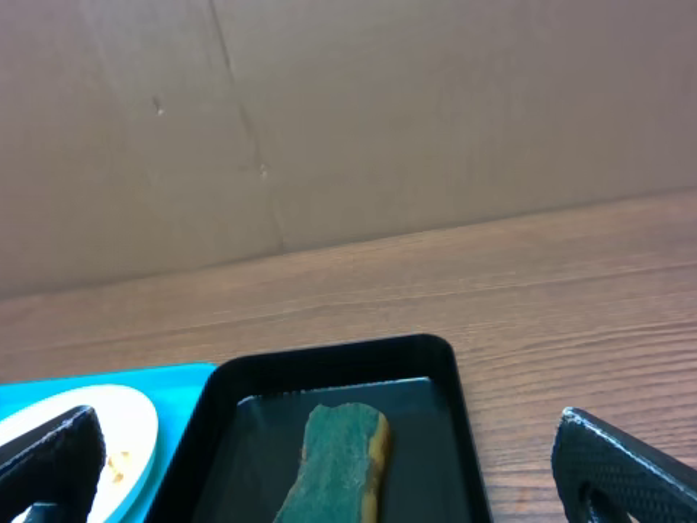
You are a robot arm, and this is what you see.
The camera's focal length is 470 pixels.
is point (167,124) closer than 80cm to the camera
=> Yes
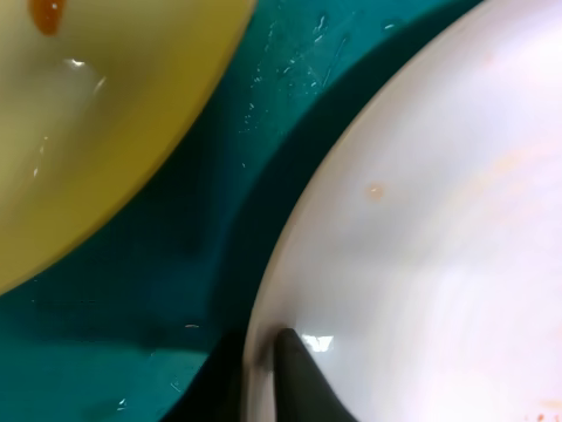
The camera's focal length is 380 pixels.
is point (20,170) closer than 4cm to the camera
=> No
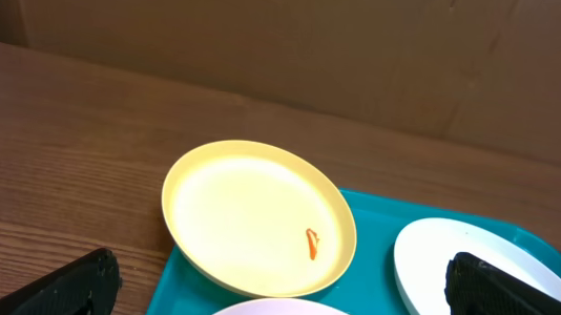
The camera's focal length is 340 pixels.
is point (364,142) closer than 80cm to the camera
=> Yes
